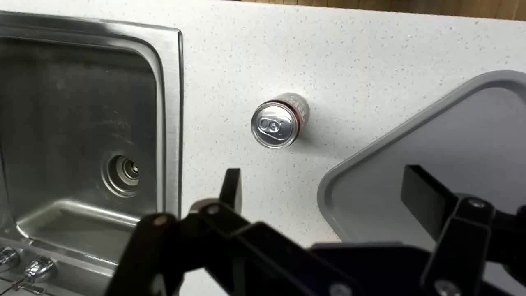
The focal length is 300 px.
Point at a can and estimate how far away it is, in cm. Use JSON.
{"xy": [280, 118], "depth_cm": 33.3}
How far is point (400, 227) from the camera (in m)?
0.434
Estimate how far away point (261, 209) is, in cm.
48.6
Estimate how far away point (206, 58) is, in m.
0.443
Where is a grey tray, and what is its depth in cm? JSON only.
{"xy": [462, 139], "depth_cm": 38.5}
